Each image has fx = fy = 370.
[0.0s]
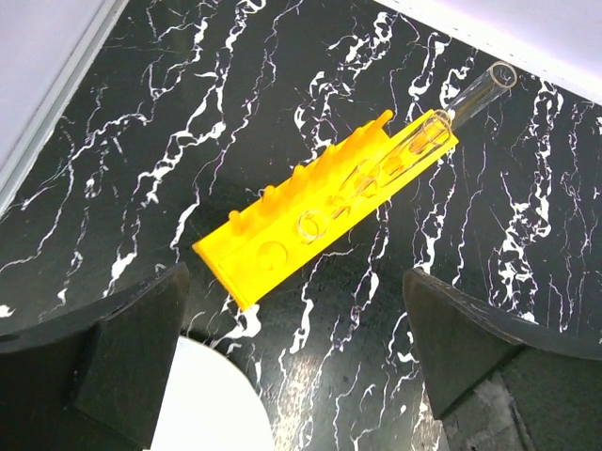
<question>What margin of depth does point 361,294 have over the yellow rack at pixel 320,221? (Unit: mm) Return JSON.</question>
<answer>{"answer_mm": 94}</answer>
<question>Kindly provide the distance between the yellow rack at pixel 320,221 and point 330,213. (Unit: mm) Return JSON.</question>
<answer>{"answer_mm": 11}</answer>
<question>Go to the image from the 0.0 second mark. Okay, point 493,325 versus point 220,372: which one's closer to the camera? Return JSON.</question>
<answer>{"answer": "point 493,325"}</answer>
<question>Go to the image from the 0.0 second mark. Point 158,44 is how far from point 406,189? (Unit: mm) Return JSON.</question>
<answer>{"answer_mm": 309}</answer>
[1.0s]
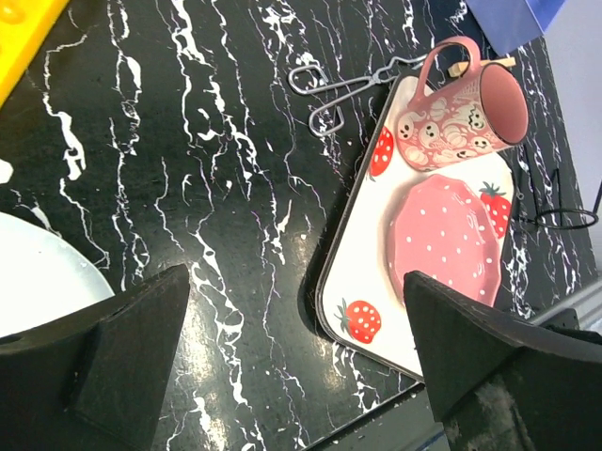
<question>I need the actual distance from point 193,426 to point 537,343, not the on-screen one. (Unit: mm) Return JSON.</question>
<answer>{"answer_mm": 295}</answer>
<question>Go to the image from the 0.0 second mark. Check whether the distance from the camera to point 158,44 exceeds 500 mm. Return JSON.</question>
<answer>{"answer": false}</answer>
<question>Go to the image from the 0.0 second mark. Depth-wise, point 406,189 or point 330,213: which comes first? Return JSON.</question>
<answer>{"answer": "point 330,213"}</answer>
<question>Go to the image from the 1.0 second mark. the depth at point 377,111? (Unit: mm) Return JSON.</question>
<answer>{"answer_mm": 446}</answer>
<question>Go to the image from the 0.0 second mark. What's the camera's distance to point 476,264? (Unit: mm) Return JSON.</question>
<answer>{"answer_mm": 403}</answer>
